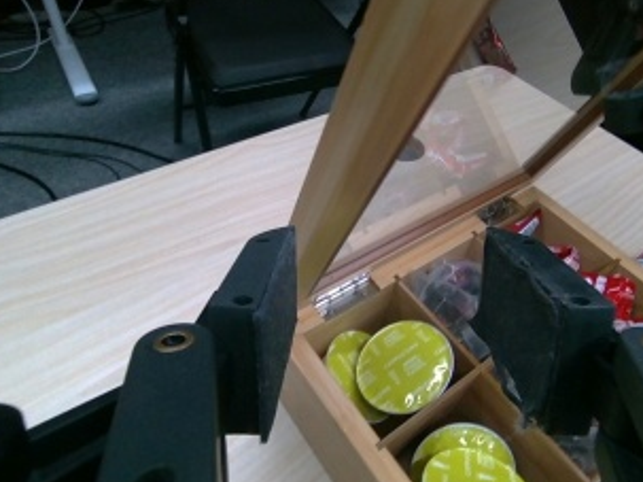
(1) From the camera, how far is point (x=497, y=470)? Answer in centimetres. Digits only.
Solution: 21.6
(2) Has point (x=215, y=117) got more than 110cm of space between it and the camera?
Solution: yes
(3) Let me know the depth of point (x=332, y=336). Answer in centimetres. Digits only.
Solution: 26.4
(4) Let me know the depth of point (x=529, y=442). Answer in centimetres. Digits only.
Solution: 22.2
